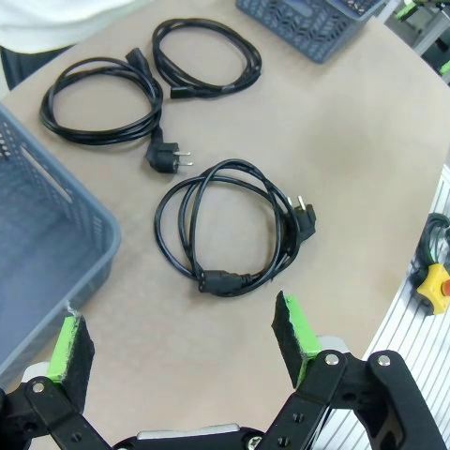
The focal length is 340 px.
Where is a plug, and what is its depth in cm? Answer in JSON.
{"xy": [163, 155], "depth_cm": 38.5}
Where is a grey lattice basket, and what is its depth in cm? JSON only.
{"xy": [317, 27], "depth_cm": 45.6}
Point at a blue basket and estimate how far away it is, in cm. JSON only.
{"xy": [1, 241], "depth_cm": 34.7}
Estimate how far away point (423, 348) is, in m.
0.560
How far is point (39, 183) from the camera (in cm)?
34.3
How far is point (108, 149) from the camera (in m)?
0.406
